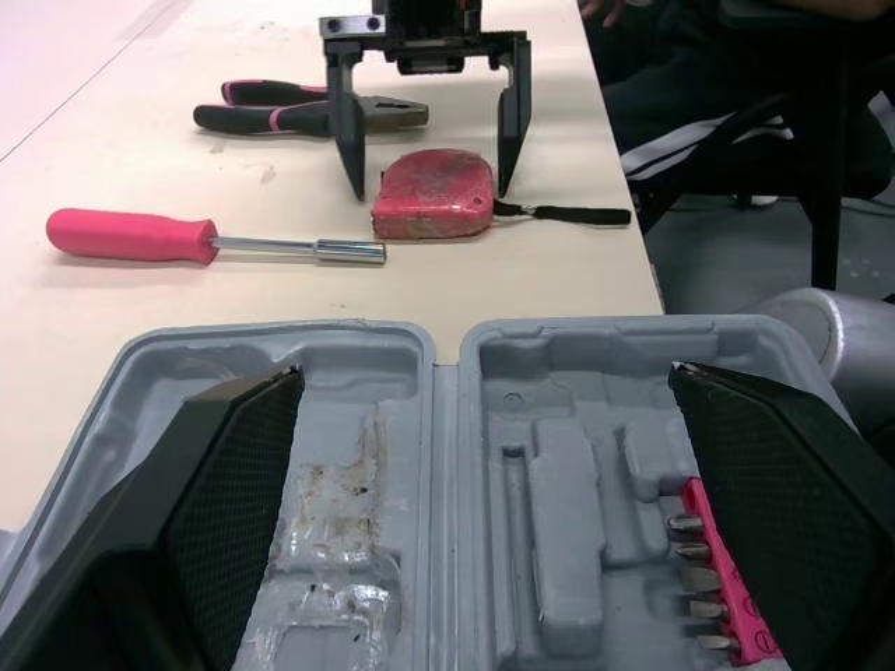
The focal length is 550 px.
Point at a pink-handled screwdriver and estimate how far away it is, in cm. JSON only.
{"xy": [98, 234], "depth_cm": 27.2}
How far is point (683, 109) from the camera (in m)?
0.803
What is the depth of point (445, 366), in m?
0.192
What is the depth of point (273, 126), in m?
0.347
